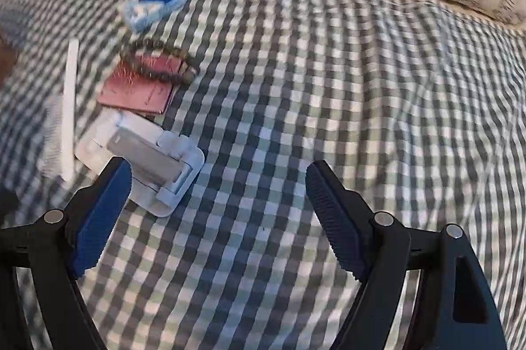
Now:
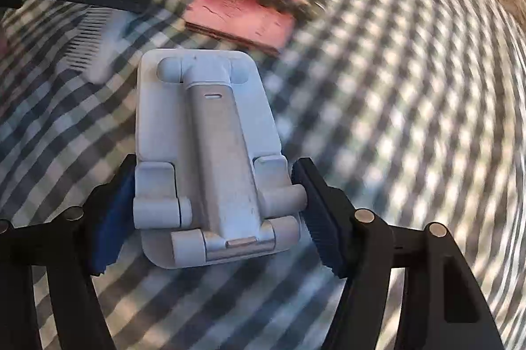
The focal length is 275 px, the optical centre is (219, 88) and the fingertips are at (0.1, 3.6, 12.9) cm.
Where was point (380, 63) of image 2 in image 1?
[247, 98]
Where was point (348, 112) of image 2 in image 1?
[226, 141]
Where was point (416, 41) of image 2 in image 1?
[277, 67]
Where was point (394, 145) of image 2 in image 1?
[267, 152]
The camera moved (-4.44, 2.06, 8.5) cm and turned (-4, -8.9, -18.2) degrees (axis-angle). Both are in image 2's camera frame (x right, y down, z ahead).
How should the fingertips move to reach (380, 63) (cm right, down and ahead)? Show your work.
Match in image 1: (247, 98)
Lens distortion: too large to triangulate
Depth by eye ≈ 15.6 cm
Right of the camera ≈ 10.5 cm
Down from the camera ≈ -1.6 cm
Offset = (right, down, depth) - fingertips = (10.5, -1.6, 15.6) - (0.1, 3.6, 12.9) = (10.4, -5.2, 2.7) cm
Between the fingers? no
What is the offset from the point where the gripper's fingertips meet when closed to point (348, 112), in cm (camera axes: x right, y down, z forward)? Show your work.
Match in image 1: (226, 141)
Lens distortion: too large to triangulate
Depth by eye ≈ 14.1 cm
Right of the camera ≈ 7.2 cm
Down from the camera ≈ 1.3 cm
Offset = (right, down, depth) - fingertips = (7.2, 1.3, 14.1) - (0.1, 3.6, 12.9) = (7.1, -2.3, 1.2) cm
Between the fingers? no
